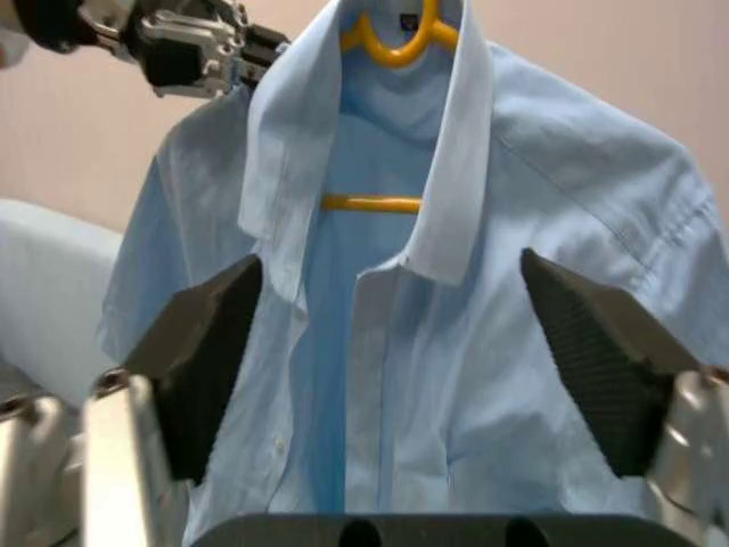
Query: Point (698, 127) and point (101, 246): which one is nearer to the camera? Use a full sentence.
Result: Out of point (698, 127) and point (101, 246), closest to the camera is point (698, 127).
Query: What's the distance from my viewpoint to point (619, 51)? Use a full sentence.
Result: As far as I can tell, point (619, 51) is 54.5cm from the camera.
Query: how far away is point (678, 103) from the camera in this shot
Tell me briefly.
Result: The distance between the lens and point (678, 103) is 53.2cm.
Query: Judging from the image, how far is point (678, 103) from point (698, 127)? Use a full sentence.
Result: In the real scene, point (678, 103) and point (698, 127) are separated by 3.7cm, point to point.
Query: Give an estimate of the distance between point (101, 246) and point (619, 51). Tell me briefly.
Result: Straight-line distance, point (101, 246) to point (619, 51): 109.6cm.
